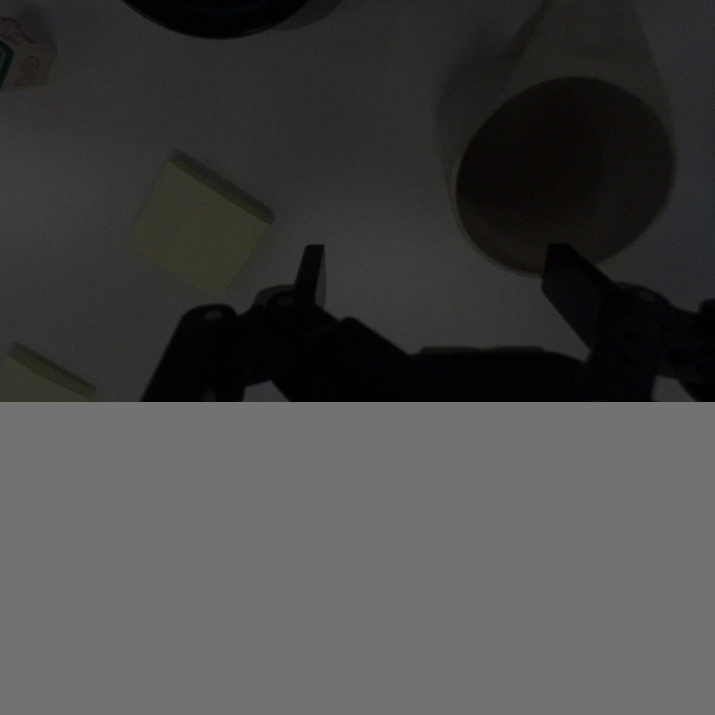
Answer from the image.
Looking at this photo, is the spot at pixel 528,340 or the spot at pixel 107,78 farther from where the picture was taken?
The spot at pixel 528,340 is further away.

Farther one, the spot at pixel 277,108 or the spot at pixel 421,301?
The spot at pixel 421,301 is farther.

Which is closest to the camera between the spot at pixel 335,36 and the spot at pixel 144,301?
The spot at pixel 335,36 is the nearer one.

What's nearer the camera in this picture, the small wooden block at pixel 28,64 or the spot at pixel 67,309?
I'd say the small wooden block at pixel 28,64.

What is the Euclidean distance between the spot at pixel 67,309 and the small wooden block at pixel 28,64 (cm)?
Just about 19.9 cm.

